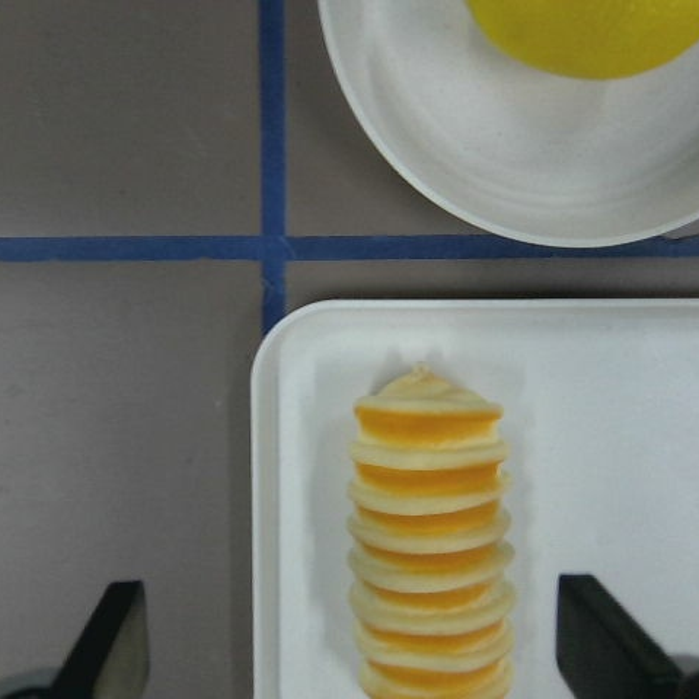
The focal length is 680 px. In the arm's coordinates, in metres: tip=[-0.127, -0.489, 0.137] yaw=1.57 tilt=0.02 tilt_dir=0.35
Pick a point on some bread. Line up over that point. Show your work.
Bread: pixel (428, 540)
Going straight down, the gripper lands at: (323, 443)
Gap right in the picture ≈ 0.038 m
Gap up in the picture ≈ -0.027 m
Picture right, in the arm's axes = (cos(yaw), sin(yaw)) = (cos(1.57), sin(1.57)) = (0.001, 1.000)
Picture up, in the arm's axes = (-sin(yaw), cos(yaw)) = (-1.000, 0.001)
Move = gap right · picture right + gap up · picture up = 0.038 · (0.001, 1.000) + (-0.027) · (-1.000, 0.001) = (0.027, 0.038) m
Goal = tip + move = (-0.127, -0.489) + (0.027, 0.038) = (-0.100, -0.451) m
Distance to move = √(0.027² + 0.038²) = 0.047 m
Already lined up (within 0.02 m)? 0.047 ≥ 0.02, so no
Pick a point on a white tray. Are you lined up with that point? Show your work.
White tray: pixel (644, 439)
Going straight down, the gripper lands at: (323, 443)
Gap right in the picture ≈ 0.139 m
Gap up in the picture ≈ -0.001 m
Picture right, in the arm's axes = (cos(yaw), sin(yaw)) = (cos(1.57), sin(1.57)) = (0.001, 1.000)
Picture up, in the arm's axes = (-sin(yaw), cos(yaw)) = (-1.000, 0.001)
Move = gap right · picture right + gap up · picture up = 0.139 · (0.001, 1.000) + (-0.001) · (-1.000, 0.001) = (0.001, 0.139) m
Goal = tip + move = (-0.127, -0.489) + (0.001, 0.139) = (-0.126, -0.350) m
Distance to move = √(0.001² + 0.139²) = 0.139 m
Lined up (within 0.02 m)? 0.139 ≥ 0.02, so no
